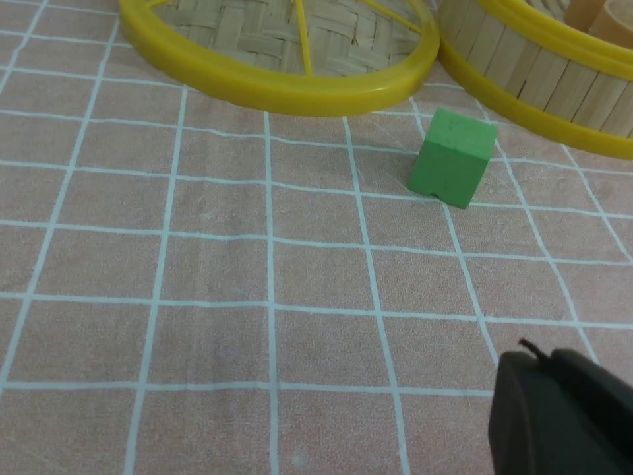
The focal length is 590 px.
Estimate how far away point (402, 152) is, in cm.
33.5
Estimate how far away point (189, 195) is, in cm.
28.1
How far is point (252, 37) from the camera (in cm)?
34.8
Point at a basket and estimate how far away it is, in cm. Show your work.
Location: (626, 104)
Opposite edges: (553, 139), (593, 38)
Size in the image = √((593 - 553)² + (139 - 38)²) = 109 px
Actual size ≈ 6.2 cm
Distance = focal length · actual size / size in the image = 590 · 6.2 / 109 = 33.6 cm
